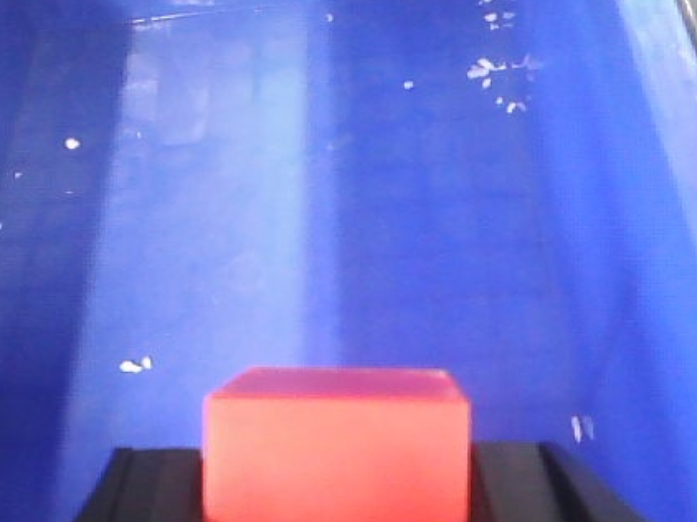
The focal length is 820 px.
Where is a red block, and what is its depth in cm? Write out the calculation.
Location: (339, 468)
Edge pixels: (205, 514), (466, 516)
Size in the image = sqrt((466 - 205)^2 + (516 - 514)^2) = 261 px
Physical size ≈ 3.3 cm
Depth = focal length * physical size / size in the image = 820 * 3.3 / 261 = 10.4 cm
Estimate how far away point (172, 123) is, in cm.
50.5
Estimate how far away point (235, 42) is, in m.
0.541
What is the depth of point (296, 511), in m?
0.105
